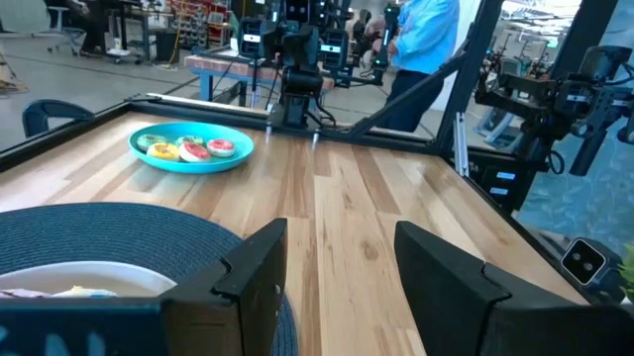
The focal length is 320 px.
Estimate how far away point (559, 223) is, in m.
2.487
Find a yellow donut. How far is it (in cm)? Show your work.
Location: (163, 151)
Edges: (148, 149), (179, 153)
Size in the image = sqrt((179 - 148)^2 + (153 - 149)^2) = 31 px
Physical size ≈ 4.8 cm
Depth = focal length * physical size / size in the image = 320 * 4.8 / 31 = 49.5 cm
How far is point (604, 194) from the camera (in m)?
2.082
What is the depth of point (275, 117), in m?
0.760
